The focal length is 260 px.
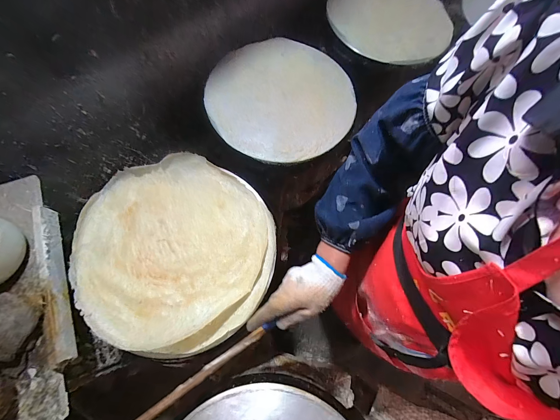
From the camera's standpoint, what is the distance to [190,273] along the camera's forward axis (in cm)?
49.7

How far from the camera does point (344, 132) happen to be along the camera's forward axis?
25.84 inches

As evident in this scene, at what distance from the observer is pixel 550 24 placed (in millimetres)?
164

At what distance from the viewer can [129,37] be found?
2.007 ft

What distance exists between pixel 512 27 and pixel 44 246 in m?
0.76

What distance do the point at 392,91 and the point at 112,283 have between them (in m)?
0.92

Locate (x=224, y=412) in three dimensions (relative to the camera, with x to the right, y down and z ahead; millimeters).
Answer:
(-92, 339, 429)

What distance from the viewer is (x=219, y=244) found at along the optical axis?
0.52 m

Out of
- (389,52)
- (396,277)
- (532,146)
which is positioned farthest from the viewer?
(389,52)

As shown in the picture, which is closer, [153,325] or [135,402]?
[153,325]

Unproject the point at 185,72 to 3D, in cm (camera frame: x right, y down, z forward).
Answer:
(-29.6, -42.8, 80.0)

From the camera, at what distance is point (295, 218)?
1431mm

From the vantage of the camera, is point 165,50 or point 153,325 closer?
point 153,325

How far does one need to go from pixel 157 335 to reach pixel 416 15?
1.17 m

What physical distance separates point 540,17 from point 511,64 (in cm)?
3.0

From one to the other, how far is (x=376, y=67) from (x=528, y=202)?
69.8 centimetres

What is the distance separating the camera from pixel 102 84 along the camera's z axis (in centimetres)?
64.9

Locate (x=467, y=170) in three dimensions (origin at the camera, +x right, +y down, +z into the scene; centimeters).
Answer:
(16.5, -3.4, 22.5)

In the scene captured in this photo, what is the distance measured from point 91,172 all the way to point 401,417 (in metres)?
1.20

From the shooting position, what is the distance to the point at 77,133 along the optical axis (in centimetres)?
70.0

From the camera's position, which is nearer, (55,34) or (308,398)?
(308,398)

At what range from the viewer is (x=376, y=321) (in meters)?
0.47

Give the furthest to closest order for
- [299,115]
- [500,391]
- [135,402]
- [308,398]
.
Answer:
[135,402]
[299,115]
[308,398]
[500,391]
